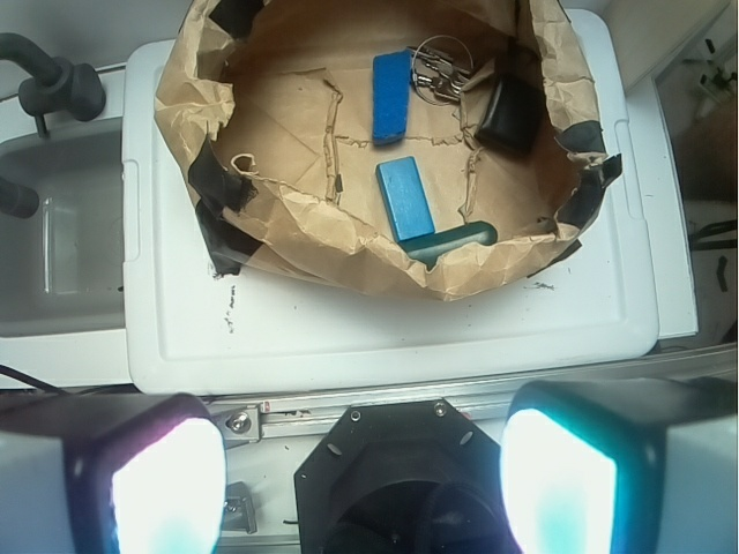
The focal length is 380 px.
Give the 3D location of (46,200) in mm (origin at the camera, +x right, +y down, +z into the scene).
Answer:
(-278, -75, 327)

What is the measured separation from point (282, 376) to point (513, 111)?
262 millimetres

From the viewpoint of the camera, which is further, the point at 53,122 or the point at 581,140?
the point at 53,122

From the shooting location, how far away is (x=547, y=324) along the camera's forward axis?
0.942 ft

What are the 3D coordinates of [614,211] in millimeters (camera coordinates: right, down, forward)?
(212, -57, 294)

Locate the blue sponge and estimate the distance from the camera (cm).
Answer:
[393,97], 29.0 cm

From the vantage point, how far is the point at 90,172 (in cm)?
32.5

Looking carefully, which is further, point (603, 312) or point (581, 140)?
point (603, 312)

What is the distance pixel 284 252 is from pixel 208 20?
0.14m

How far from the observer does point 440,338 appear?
0.940 ft

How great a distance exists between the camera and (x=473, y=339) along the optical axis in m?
0.29

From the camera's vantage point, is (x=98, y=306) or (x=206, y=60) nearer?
(x=206, y=60)

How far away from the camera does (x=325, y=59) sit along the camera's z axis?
0.30m

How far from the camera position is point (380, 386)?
29.0cm

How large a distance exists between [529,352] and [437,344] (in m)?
0.07

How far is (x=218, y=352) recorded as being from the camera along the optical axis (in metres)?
0.29

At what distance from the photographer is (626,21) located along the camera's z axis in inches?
10.79

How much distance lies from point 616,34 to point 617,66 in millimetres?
27
